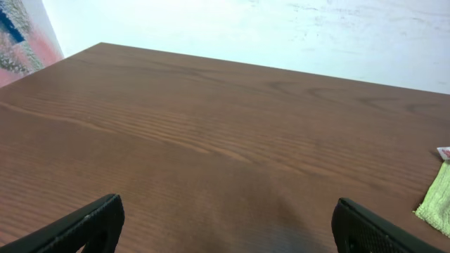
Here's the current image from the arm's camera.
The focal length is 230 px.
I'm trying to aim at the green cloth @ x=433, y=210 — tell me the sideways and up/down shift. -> Right: 25.4 cm and down: 14.2 cm
